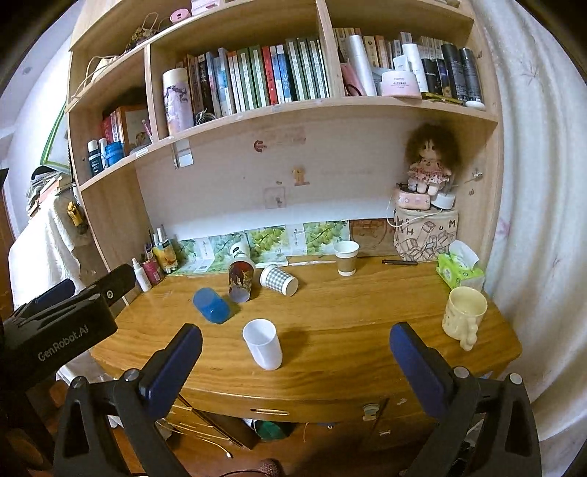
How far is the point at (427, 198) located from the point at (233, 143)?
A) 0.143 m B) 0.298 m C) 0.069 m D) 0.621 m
D
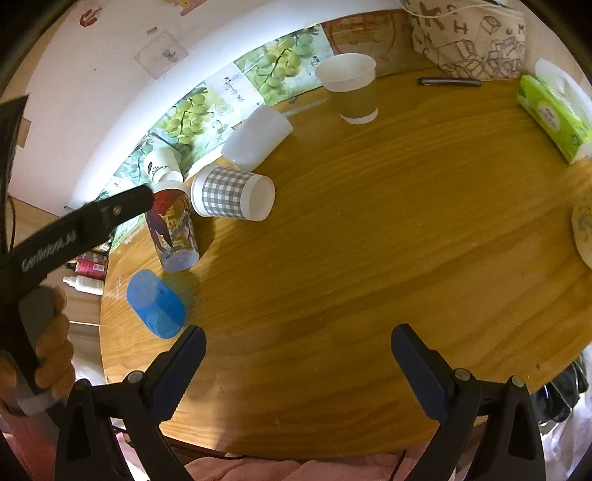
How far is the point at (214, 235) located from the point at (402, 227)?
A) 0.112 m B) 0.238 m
B
